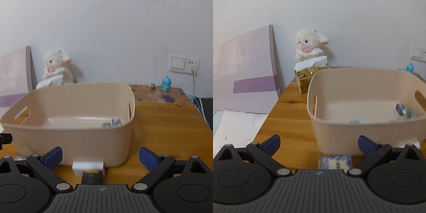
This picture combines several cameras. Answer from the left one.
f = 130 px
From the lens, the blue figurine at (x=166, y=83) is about 577 mm away.
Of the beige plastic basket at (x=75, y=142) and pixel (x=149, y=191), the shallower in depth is pixel (x=149, y=191).
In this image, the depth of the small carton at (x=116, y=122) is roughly 352 mm.
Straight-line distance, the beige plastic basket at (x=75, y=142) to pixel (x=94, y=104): 198 mm.
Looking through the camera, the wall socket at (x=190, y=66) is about 563 mm away.
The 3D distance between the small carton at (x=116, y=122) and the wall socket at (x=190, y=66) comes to 533 mm.
